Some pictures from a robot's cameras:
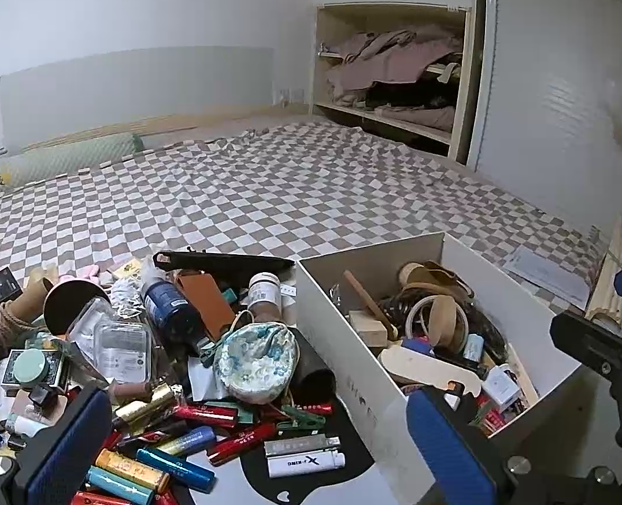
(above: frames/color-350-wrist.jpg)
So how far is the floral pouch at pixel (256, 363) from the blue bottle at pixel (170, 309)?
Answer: 11.7cm
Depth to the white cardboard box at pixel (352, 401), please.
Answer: 35.6cm
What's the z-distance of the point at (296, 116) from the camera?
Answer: 162.5cm
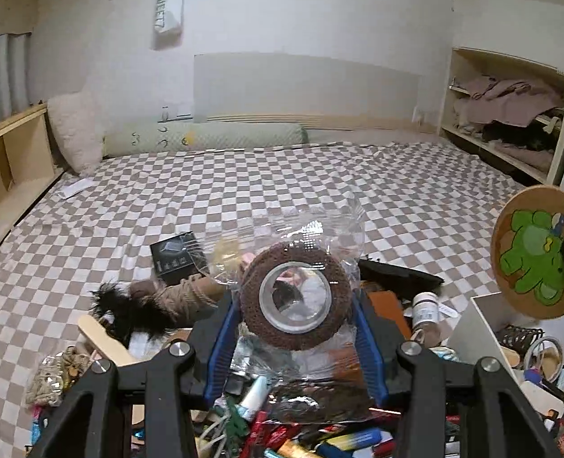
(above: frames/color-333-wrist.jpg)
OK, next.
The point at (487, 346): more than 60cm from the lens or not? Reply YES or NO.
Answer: NO
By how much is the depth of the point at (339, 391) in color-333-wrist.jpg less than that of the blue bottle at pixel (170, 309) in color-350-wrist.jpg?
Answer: 10.3cm
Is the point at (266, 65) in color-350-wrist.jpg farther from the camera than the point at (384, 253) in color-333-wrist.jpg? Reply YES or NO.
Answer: YES
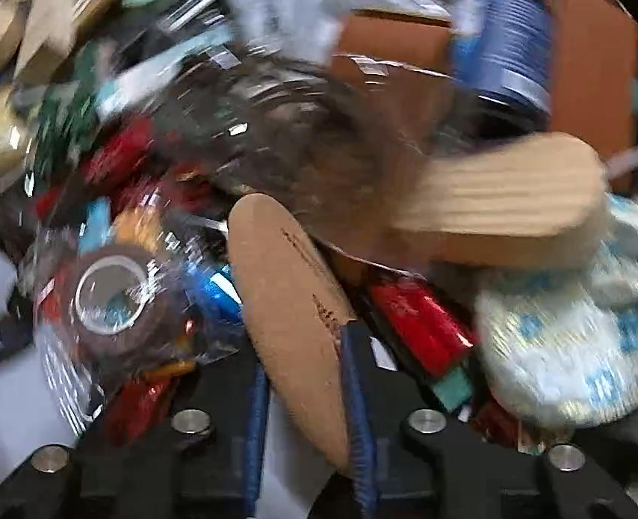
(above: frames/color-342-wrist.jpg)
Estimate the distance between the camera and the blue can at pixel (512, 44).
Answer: 15.4cm
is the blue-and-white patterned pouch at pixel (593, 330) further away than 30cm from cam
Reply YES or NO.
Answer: NO
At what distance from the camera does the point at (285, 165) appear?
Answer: 17.3cm
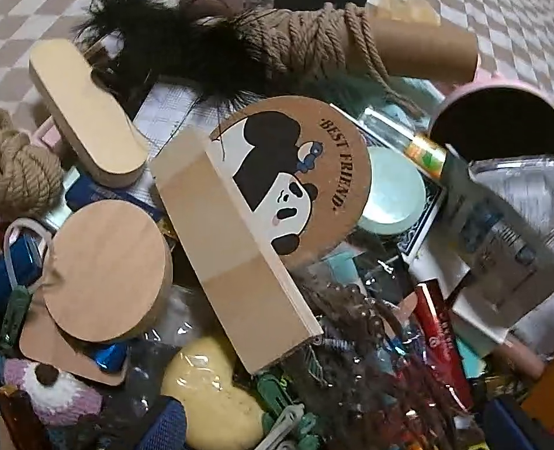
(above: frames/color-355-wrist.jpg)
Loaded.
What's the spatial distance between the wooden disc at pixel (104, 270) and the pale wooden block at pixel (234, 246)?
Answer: 6.2cm
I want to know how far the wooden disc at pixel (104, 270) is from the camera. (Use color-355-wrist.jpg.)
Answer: 15.0cm
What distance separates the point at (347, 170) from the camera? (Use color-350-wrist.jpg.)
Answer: 109.1cm
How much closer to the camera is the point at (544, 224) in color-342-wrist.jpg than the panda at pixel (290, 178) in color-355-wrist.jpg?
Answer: 4.3cm
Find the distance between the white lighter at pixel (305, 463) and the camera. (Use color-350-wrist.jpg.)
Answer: 30.8cm
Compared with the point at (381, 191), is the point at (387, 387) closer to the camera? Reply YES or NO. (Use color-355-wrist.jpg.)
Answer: YES
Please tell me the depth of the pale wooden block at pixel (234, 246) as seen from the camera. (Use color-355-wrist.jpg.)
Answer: 15.7cm
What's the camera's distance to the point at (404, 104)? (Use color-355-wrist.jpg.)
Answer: 22.3cm
